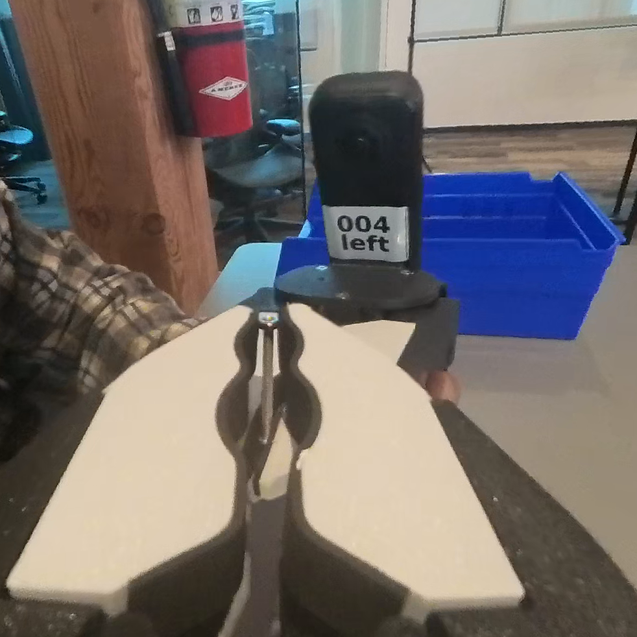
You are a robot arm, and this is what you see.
farther object (pixel (526, 30) | pixel (63, 172)) = pixel (526, 30)
farther object (the red fire extinguisher at (205, 17) | pixel (572, 554)) = red fire extinguisher at (205, 17)
farther object (pixel (42, 456) | pixel (451, 202)) = pixel (451, 202)
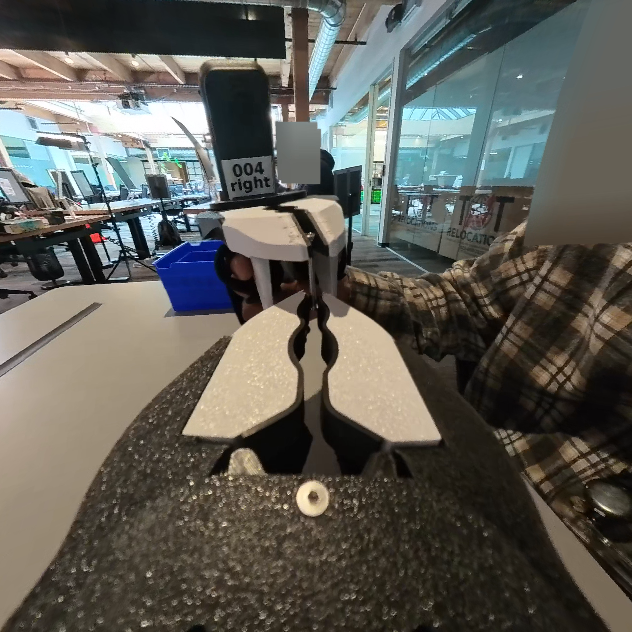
farther object (the blue bin at (195, 277) | the plaid sleeve at (496, 325)) = blue bin
farther object (pixel (187, 3) | the grey table at (85, 359)) = pixel (187, 3)
farther object (pixel (248, 216) | pixel (455, 382)) = pixel (455, 382)
